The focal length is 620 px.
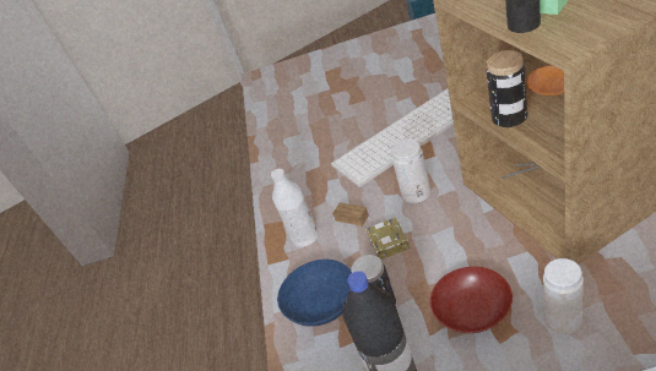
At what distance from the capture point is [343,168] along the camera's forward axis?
1631 millimetres

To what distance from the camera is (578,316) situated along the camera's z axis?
108.6 centimetres

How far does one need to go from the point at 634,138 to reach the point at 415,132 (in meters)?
0.654

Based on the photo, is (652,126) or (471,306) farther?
(471,306)

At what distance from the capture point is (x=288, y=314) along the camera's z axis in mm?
1302

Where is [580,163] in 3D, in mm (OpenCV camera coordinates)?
(439, -38, 1052)

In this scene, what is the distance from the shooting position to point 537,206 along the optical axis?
135.5cm

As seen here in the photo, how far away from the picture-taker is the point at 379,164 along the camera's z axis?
5.259 feet

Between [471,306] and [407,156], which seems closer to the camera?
[471,306]

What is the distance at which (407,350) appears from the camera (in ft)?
3.484

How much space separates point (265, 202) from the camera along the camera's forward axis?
1642mm

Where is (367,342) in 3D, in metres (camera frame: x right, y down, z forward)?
(0.064, 0.256, 0.993)

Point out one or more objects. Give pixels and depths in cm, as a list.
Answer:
- bottle (293,209): 140.5 cm
- bowl (546,81): 128.6 cm
- keyboard (380,143): 166.5 cm

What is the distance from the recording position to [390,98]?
1.839 metres

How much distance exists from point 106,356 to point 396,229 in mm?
1397

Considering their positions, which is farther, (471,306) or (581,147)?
(471,306)

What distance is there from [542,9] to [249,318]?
154.4 cm

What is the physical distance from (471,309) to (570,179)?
0.330 metres
